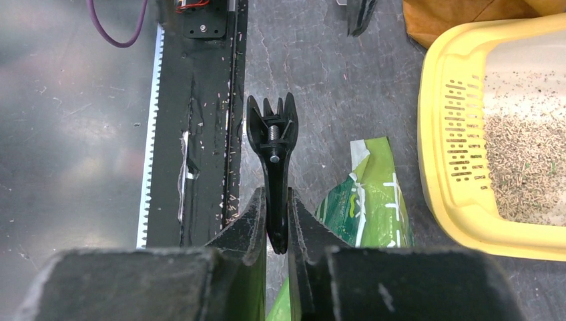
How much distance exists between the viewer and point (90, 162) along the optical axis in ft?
1.473

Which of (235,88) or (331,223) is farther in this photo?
(235,88)

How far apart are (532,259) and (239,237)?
1.578ft

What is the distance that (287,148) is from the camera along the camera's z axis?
0.135 metres

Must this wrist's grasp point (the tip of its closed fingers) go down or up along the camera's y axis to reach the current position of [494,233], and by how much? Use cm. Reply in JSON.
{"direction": "down", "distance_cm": 6.0}

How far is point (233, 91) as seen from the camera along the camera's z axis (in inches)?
17.88

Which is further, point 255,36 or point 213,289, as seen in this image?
point 255,36

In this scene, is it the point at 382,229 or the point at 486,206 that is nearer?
the point at 382,229

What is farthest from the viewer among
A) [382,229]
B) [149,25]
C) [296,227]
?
[149,25]

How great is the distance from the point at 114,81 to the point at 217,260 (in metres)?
0.526

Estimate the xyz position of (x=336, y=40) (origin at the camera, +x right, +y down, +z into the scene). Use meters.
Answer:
(0.087, -0.191, 0.454)

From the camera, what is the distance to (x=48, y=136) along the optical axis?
1.509 ft

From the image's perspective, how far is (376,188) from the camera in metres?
0.241

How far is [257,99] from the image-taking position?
1.474 ft

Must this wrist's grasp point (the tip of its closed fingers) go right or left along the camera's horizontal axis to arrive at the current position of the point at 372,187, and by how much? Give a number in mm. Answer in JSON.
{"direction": "right", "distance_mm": 78}

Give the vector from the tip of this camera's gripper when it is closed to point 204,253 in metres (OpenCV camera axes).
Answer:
(-0.007, -0.007, -0.115)

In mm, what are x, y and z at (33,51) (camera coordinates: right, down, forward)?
(-425, -188, 487)

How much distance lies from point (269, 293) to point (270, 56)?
14.12 inches

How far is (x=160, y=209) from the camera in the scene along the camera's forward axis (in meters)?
0.430

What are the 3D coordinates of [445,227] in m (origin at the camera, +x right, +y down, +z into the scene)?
(0.186, 0.075, 0.324)

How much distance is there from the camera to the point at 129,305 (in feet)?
0.099

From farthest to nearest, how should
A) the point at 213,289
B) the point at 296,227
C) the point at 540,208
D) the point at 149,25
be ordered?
the point at 149,25 → the point at 540,208 → the point at 296,227 → the point at 213,289

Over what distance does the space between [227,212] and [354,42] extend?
0.330 m

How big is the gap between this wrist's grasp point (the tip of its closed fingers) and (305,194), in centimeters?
27.8

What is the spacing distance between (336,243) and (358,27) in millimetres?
89

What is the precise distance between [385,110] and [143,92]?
1.253ft

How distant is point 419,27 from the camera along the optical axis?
1.403 feet
